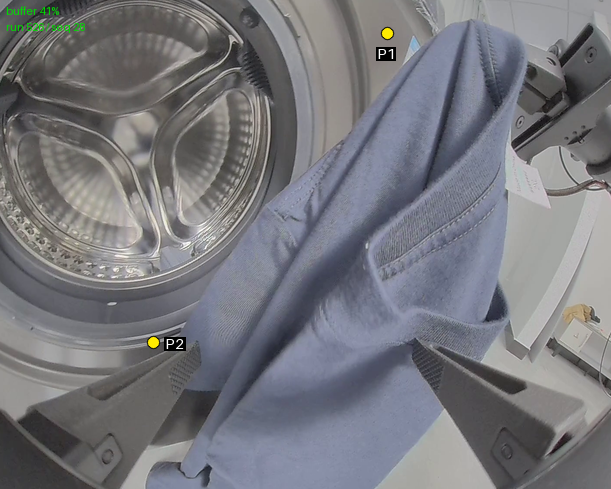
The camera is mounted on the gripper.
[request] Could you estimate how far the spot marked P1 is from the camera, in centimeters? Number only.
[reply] 18.0
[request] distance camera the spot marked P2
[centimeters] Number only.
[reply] 18.7
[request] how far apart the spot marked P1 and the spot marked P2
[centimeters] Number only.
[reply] 41.3
